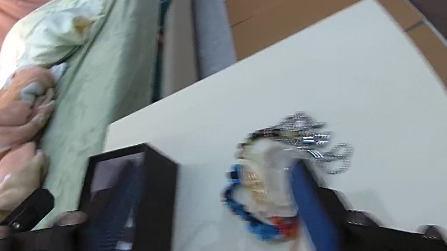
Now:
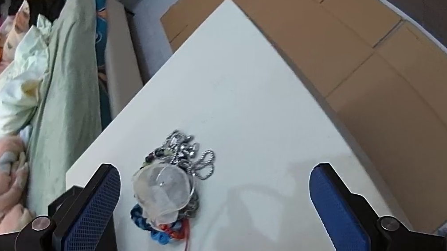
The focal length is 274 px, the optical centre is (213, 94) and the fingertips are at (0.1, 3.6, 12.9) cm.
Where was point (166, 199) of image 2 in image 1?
[288, 188]
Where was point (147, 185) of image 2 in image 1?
[265, 166]
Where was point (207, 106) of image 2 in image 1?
[342, 97]
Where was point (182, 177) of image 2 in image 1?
[308, 166]
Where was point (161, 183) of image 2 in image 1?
[286, 168]
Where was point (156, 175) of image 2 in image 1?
[274, 156]
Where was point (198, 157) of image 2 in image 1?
[328, 148]
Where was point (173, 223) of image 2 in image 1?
[288, 217]
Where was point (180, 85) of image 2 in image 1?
[306, 67]
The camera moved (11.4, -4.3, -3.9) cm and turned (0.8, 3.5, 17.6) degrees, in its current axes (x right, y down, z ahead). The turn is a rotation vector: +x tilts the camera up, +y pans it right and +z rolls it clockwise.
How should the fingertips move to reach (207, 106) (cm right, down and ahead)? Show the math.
Same point in image 1: (342, 97)
Lens distortion: too large to triangulate
Depth: about 29.3 cm
Right of the camera = (x - centre x) * depth / focal length = (207 - 213) * 29.3 / 274 = -0.6 cm
Down from the camera = (y - centre y) * depth / focal length = (106 - 94) * 29.3 / 274 = 1.3 cm
From the fingertips = (right, down, depth) - fingertips = (-0.6, 1.3, 29.3) - (0.1, 3.6, 12.9) = (-0.7, -2.3, 16.4) cm
Would the fingertips close on that exact spot? no
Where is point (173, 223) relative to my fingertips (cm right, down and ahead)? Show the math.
Same point in image 1: (288, 217)
Lens distortion: too large to triangulate
Depth: about 24.5 cm
Right of the camera: about -3.9 cm
Down from the camera: about 12.6 cm
From the fingertips = (right, down, depth) - fingertips = (-3.9, 12.6, 24.5) - (0.1, 3.6, 12.9) = (-4.0, 9.0, 11.6) cm
Would the fingertips close on that exact spot? no
